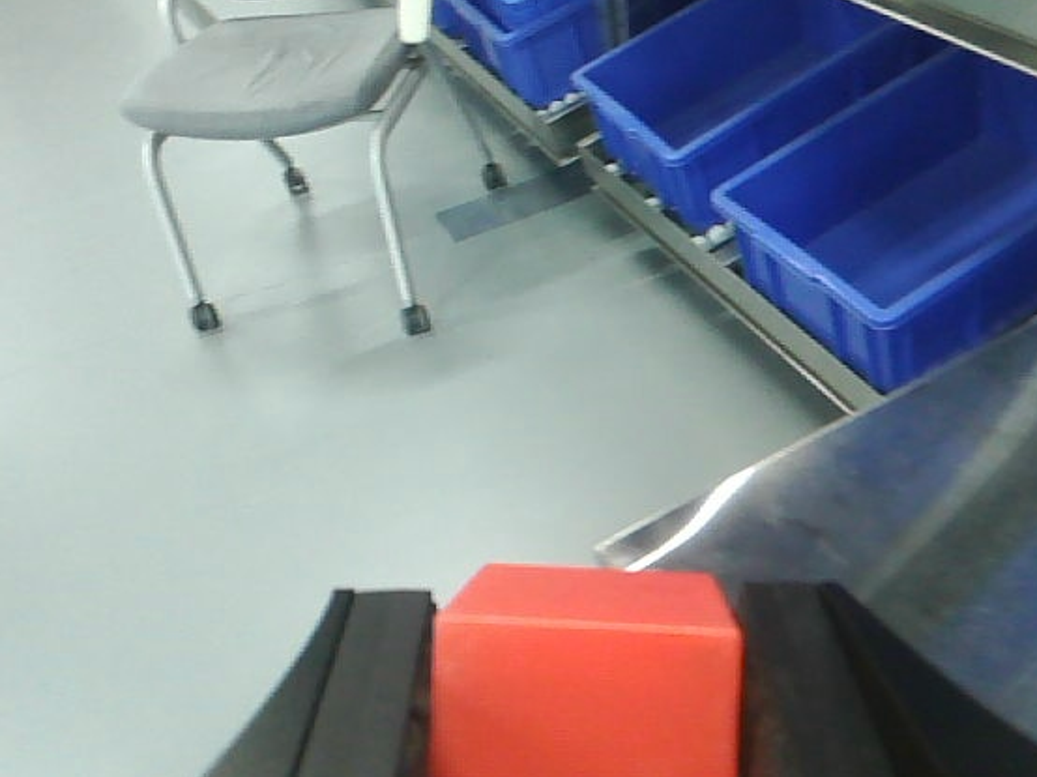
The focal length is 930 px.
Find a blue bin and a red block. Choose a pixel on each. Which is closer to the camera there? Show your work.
Blue bin: at (914, 227), depth: about 102.8 cm
Red block: at (586, 686), depth: about 8.5 cm
Comparison: 8.5 < 102.8
Closer: red block
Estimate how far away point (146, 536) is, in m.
1.426
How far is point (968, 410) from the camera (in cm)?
46.3
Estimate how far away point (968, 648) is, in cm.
37.0
